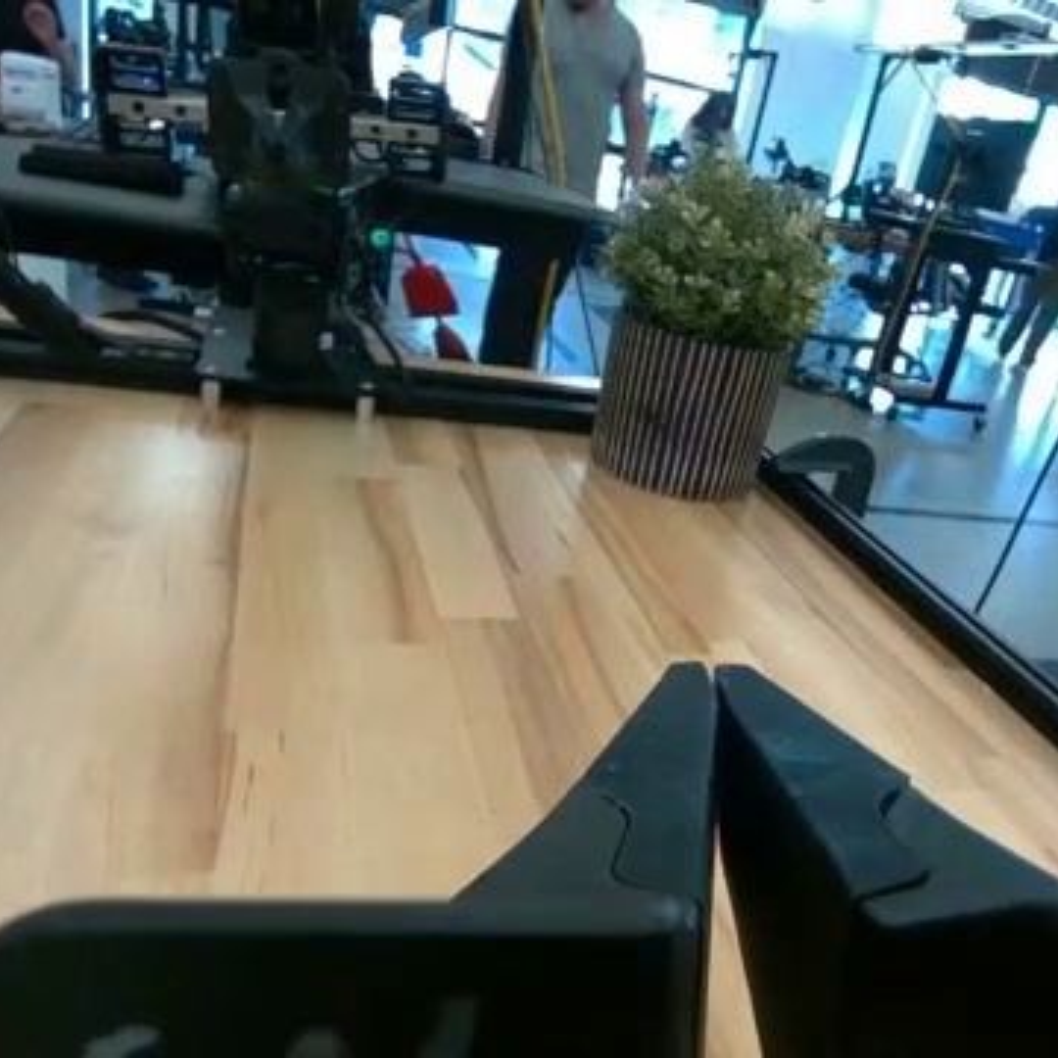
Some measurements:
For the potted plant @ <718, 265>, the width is 125 millimetres.
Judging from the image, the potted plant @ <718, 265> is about 225 millimetres long.
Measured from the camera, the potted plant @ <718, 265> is 629 millimetres away.
